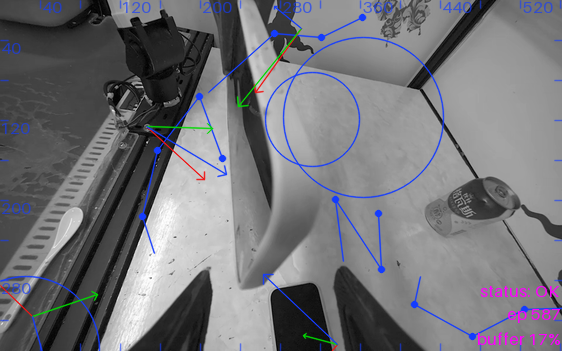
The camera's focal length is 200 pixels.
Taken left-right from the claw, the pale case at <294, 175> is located 0.5 cm to the right.
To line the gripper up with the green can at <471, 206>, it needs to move 32.0 cm to the right.
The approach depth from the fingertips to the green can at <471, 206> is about 18.8 cm.
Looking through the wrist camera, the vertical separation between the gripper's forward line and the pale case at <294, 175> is 6.8 cm up.
